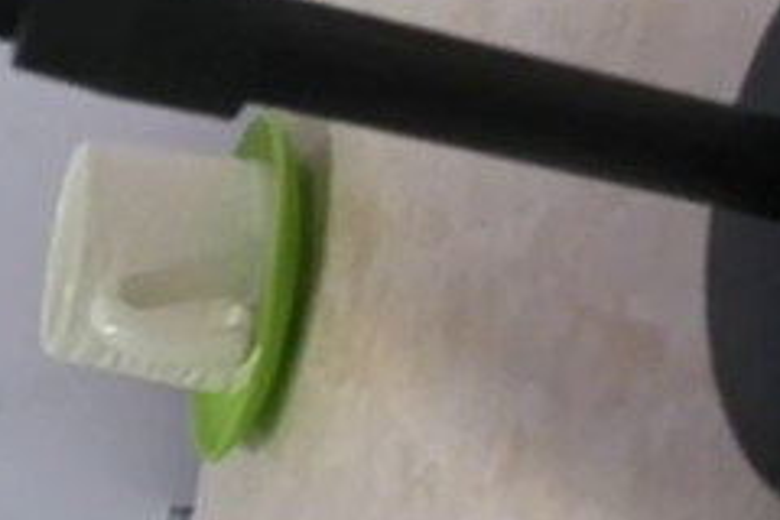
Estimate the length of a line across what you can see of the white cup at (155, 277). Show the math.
Actual size: about 9.4 cm
Edge pixels: (140, 375), (176, 153)
Size in pixels = sqrt((176 - 140)^2 + (375 - 153)^2) = 225 px
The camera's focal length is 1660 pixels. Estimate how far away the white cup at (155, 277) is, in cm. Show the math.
Distance = focal length * actual size / size in pixels = 1660 * 9.4 / 225 = 69.4 cm
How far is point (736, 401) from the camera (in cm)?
29.3
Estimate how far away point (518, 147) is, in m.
0.24
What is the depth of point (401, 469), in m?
0.51
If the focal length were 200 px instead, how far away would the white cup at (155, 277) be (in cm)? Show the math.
Distance = focal length * actual size / size in pixels = 200 * 9.4 / 225 = 8.4 cm
